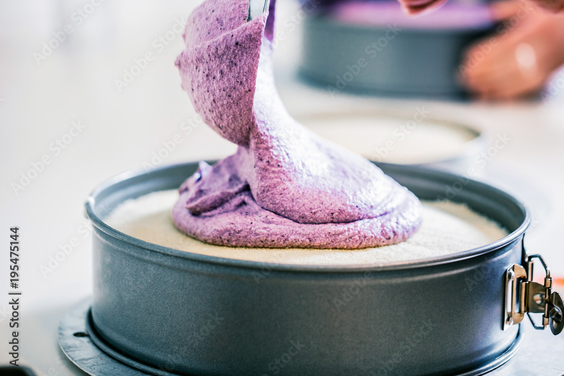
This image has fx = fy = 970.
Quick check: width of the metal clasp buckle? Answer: 3.8 cm
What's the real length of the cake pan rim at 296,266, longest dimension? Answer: 23.4 cm
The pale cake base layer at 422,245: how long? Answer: 24.7 cm
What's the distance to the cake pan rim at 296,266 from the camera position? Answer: 50.4 cm
